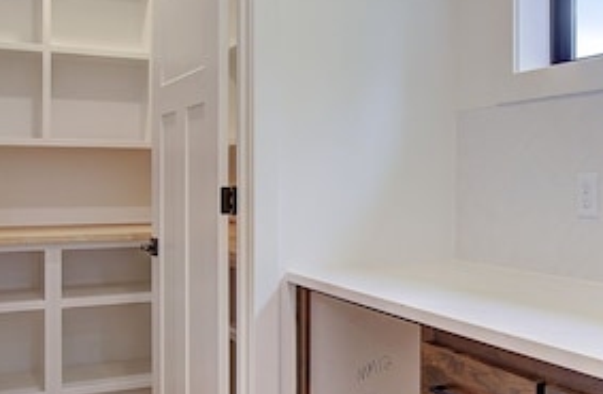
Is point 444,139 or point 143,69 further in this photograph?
point 143,69

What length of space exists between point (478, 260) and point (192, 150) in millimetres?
981

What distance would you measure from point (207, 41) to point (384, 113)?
0.59 metres

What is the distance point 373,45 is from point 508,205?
0.65 m

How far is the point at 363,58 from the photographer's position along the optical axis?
2126mm

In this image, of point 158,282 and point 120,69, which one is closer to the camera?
point 158,282

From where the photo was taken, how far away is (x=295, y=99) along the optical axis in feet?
6.64

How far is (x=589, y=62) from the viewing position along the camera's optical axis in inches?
68.8

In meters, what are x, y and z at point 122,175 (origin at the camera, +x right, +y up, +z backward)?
(-0.99, 0.12, -3.85)

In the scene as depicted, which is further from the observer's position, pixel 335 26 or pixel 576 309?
pixel 335 26

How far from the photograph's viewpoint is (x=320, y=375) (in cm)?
202

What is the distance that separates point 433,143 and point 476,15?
0.43 meters

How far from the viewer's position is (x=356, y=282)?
5.92 ft

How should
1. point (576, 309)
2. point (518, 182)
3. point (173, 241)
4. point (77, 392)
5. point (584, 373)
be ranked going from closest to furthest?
point (584, 373) < point (576, 309) < point (518, 182) < point (173, 241) < point (77, 392)

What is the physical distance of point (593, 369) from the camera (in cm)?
101

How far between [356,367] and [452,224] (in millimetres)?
579

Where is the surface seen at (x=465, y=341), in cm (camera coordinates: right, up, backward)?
(33, -29, -134)

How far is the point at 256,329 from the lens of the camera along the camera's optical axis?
198 centimetres

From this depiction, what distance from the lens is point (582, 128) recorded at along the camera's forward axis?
5.85 ft

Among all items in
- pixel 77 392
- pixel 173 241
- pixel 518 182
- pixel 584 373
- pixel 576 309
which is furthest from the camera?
pixel 77 392

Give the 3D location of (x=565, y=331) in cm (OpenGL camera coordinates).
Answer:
(47, -24, -120)

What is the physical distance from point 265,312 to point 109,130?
2.15 metres

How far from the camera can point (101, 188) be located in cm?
381
